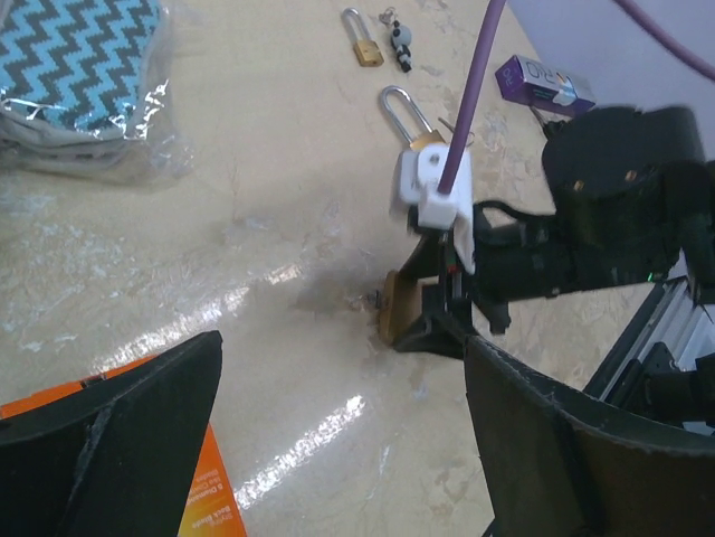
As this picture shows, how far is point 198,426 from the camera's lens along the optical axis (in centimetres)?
12.6

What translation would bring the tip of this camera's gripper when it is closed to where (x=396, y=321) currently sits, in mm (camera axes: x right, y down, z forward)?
(36, 20, 243)

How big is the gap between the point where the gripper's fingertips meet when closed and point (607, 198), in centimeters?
14.6

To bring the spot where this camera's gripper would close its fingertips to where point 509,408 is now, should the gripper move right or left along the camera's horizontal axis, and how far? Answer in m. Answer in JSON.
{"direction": "right", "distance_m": 0.042}

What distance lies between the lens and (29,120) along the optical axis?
0.26 m

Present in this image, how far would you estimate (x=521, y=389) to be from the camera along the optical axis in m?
0.10

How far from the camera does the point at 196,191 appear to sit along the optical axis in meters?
0.35

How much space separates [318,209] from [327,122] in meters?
0.10

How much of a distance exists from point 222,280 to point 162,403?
244 mm

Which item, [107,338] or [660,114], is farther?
[107,338]

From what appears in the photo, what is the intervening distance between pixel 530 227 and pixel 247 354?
224 millimetres

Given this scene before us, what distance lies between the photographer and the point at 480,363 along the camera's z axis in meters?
0.12

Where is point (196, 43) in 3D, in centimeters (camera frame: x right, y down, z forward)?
(-15.2, -20.6, 38.8)

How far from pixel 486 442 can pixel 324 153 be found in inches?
14.03

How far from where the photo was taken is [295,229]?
1.265 feet

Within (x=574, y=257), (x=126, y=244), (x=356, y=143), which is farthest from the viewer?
(x=356, y=143)

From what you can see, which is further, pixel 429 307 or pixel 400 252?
pixel 400 252

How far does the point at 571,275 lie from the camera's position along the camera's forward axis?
274 millimetres

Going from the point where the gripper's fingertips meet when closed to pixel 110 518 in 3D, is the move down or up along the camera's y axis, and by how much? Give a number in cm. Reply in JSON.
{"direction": "down", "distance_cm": 2.3}

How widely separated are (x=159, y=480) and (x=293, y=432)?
0.792ft

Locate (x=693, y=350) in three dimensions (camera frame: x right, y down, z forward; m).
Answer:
(0.535, 0.128, 0.701)

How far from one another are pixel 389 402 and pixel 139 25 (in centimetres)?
35.0

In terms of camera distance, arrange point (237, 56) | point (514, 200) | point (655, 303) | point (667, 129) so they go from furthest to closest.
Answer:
1. point (655, 303)
2. point (514, 200)
3. point (237, 56)
4. point (667, 129)

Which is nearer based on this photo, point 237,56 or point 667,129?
point 667,129

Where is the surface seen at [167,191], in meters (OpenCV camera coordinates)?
(-0.153, -0.062, 0.336)

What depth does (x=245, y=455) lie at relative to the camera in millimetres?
309

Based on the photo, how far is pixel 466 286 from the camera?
0.929ft
